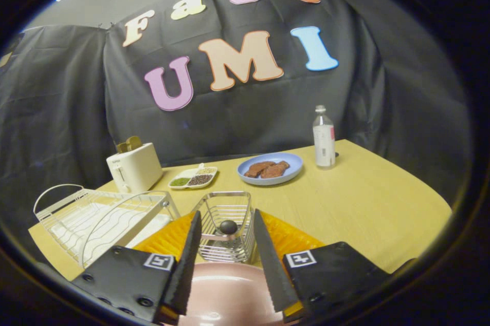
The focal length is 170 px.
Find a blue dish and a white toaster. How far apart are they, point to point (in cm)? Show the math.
Blue dish: at (276, 157), depth ≈ 56.4 cm
White toaster: at (134, 166), depth ≈ 49.6 cm
Gap across the image ≈ 47.8 cm
Depth gap = 56.4 - 49.6 = 6.8 cm
Total distance = sqrt(gap across the image^2 + depth gap^2) = sqrt(47.8^2 + 6.8^2) = 48.3 cm
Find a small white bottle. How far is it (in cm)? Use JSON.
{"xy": [324, 126], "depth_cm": 41.7}
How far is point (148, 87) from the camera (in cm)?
82.0
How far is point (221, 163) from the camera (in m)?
0.67
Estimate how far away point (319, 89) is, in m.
0.65
